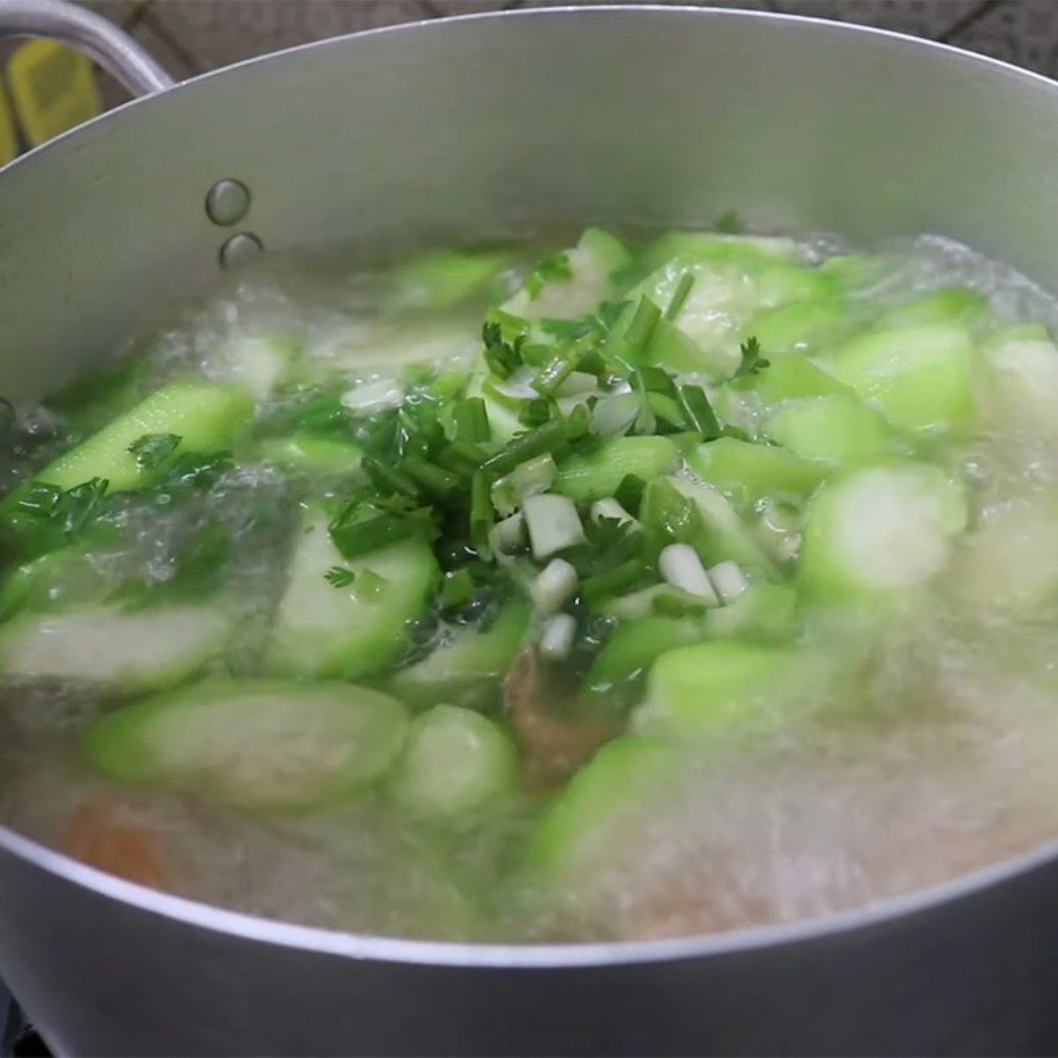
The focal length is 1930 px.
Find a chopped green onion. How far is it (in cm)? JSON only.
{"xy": [366, 529], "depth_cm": 50.1}
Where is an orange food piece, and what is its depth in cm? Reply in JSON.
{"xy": [115, 844], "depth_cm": 44.1}
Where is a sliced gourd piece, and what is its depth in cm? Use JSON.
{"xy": [253, 741], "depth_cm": 46.2}
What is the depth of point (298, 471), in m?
0.55
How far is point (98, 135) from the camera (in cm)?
56.9
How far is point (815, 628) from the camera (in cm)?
48.9
